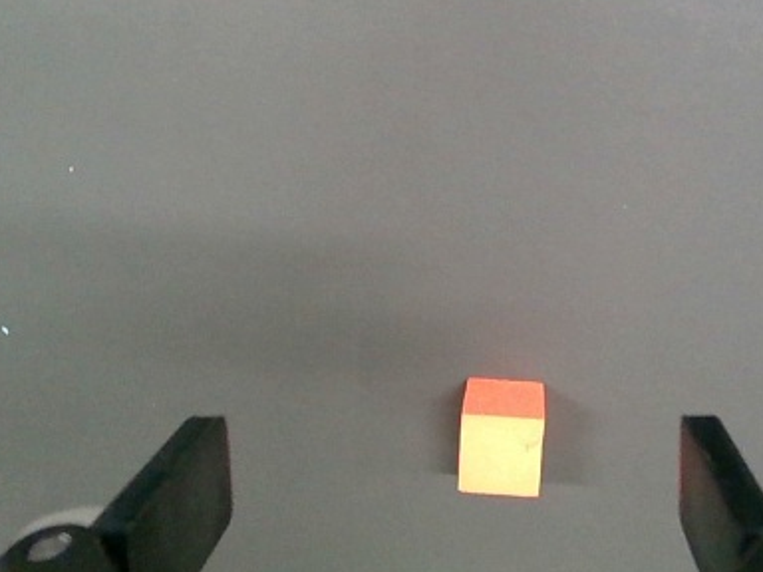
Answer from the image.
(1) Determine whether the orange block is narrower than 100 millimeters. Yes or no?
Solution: Yes
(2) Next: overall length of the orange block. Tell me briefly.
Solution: Estimated 82 millimeters.
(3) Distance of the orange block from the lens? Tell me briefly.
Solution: Somewhere near 563 millimeters.
